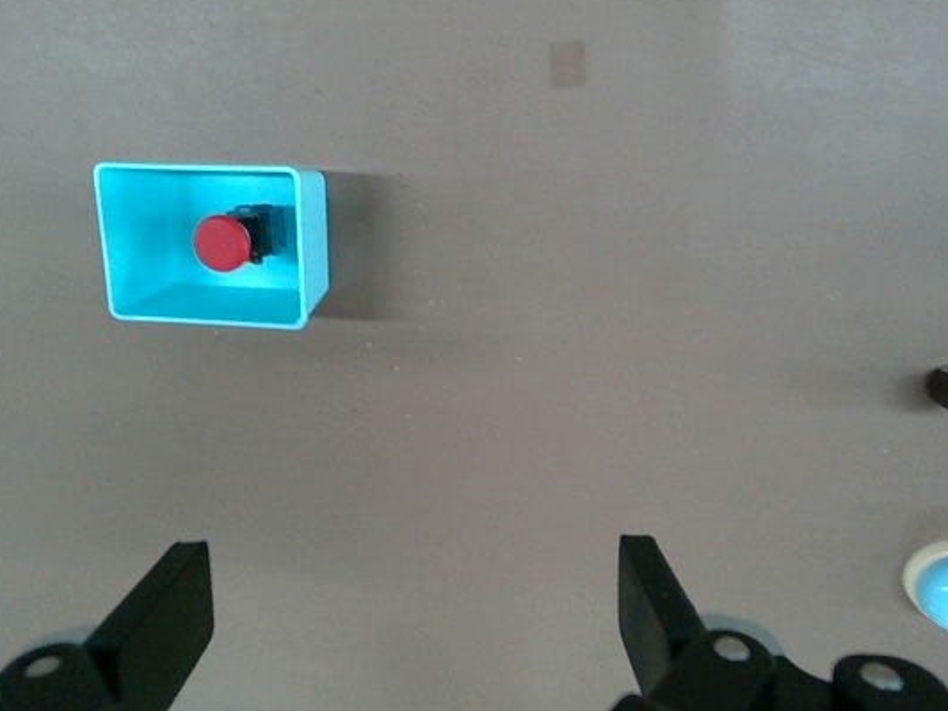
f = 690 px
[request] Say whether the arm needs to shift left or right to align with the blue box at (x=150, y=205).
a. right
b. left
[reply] b
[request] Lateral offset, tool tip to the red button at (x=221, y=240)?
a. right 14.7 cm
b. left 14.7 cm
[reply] b
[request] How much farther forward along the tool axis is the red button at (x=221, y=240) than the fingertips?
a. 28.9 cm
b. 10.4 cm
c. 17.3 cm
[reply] a
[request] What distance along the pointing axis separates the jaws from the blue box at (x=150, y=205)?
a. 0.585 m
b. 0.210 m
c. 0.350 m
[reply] c
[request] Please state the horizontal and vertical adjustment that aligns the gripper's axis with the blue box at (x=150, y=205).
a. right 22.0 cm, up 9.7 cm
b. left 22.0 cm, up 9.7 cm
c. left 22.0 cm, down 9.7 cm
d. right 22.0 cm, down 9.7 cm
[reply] b
